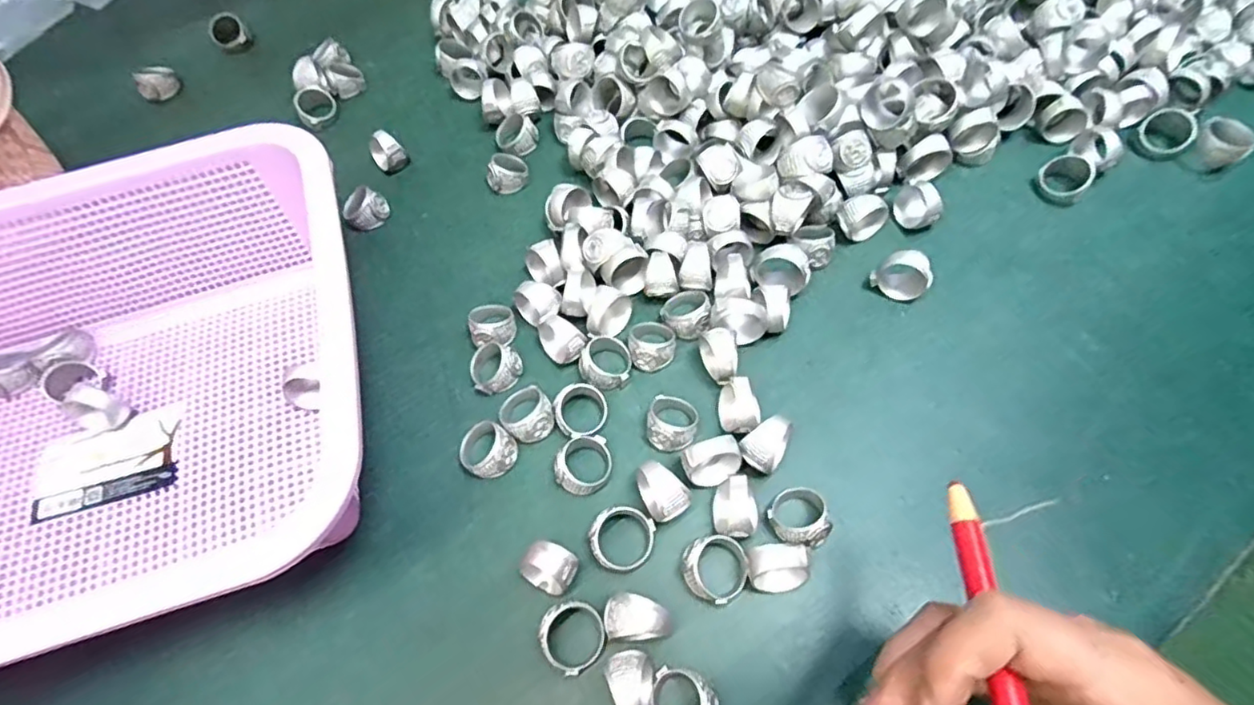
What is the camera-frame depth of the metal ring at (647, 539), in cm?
26.9
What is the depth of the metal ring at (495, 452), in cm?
29.4
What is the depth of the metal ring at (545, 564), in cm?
26.3
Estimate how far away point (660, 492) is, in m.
0.264
